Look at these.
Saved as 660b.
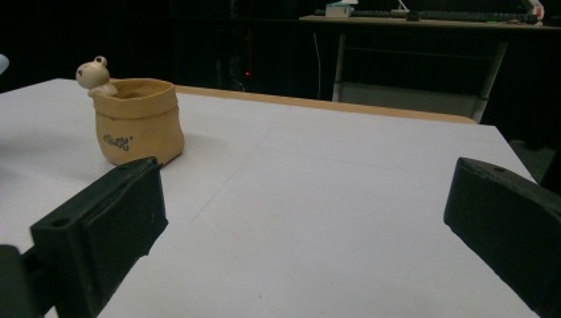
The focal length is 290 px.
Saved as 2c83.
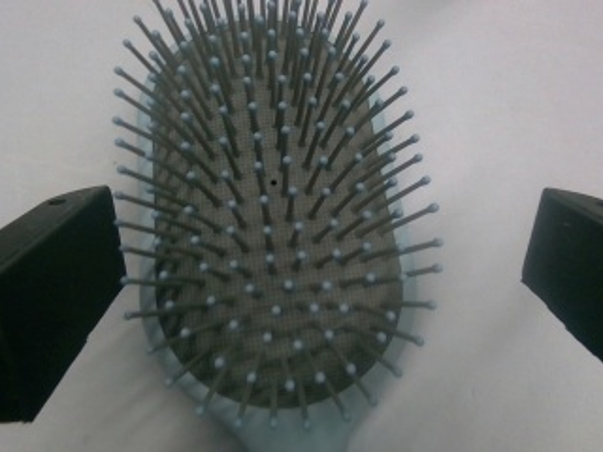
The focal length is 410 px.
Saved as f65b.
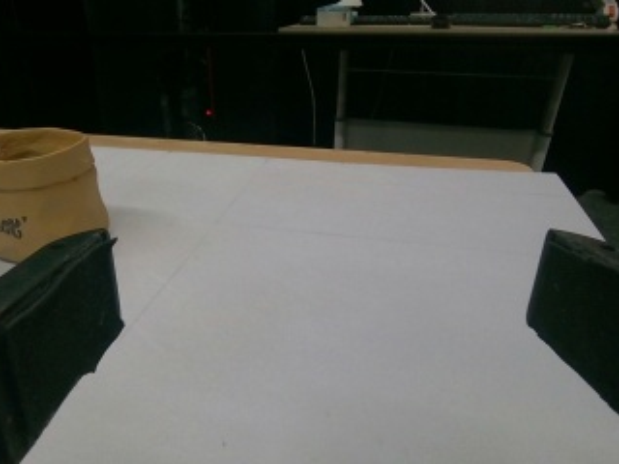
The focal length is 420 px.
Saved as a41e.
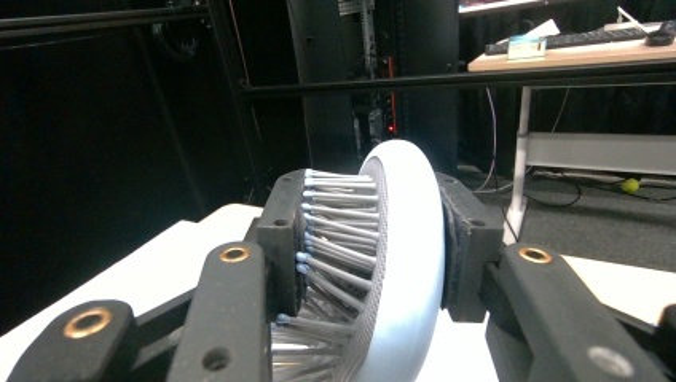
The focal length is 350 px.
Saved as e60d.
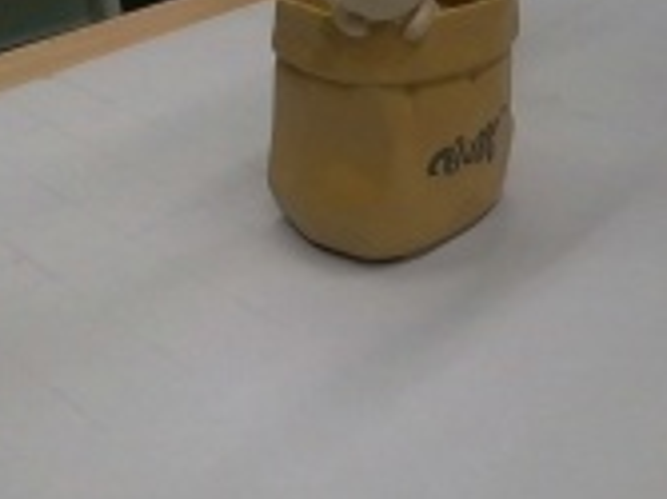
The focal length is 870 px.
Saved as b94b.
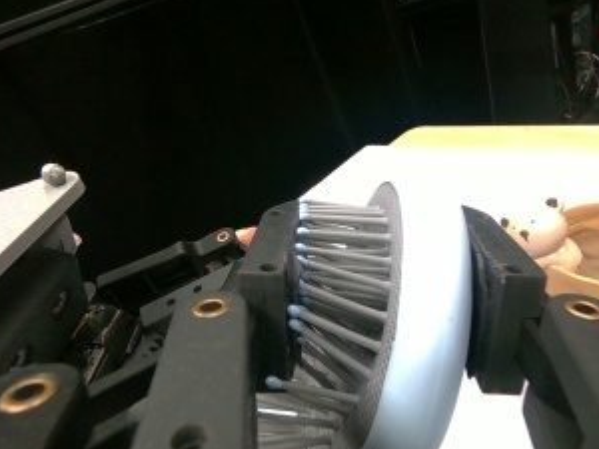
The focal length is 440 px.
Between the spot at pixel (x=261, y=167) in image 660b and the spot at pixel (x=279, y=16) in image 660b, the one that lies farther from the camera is the spot at pixel (x=279, y=16) in image 660b.
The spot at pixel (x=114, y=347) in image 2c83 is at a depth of 4.5 inches.
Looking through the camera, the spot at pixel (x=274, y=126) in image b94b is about 52.4 inches away.
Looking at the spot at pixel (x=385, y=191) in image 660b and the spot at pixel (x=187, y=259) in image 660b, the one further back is the spot at pixel (x=385, y=191) in image 660b.
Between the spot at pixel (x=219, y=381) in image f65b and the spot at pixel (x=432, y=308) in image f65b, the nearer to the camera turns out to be the spot at pixel (x=219, y=381) in image f65b.
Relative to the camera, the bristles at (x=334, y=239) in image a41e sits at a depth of 3.8 inches.
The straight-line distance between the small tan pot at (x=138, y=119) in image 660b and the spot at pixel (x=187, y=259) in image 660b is 5.5 inches.
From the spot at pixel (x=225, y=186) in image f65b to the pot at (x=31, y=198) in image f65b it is 6.8 inches.
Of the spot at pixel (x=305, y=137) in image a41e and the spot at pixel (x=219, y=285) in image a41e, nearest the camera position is the spot at pixel (x=219, y=285) in image a41e.
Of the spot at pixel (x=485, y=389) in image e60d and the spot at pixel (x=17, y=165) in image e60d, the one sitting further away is the spot at pixel (x=17, y=165) in image e60d.
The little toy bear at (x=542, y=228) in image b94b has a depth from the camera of 7.7 inches.
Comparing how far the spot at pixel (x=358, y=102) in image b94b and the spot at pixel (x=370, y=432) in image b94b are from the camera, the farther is the spot at pixel (x=358, y=102) in image b94b.
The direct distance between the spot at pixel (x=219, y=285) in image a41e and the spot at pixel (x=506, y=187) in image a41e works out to 74.4 inches.
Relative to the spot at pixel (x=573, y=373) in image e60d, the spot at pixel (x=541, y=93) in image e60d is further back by 6.1 inches.
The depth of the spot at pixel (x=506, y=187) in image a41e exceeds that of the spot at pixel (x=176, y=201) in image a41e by 15.4 inches.
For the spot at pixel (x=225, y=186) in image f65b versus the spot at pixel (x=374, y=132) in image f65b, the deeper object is the spot at pixel (x=374, y=132) in image f65b.
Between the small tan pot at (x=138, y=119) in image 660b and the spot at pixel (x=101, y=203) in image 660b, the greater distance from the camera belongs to the small tan pot at (x=138, y=119) in image 660b.
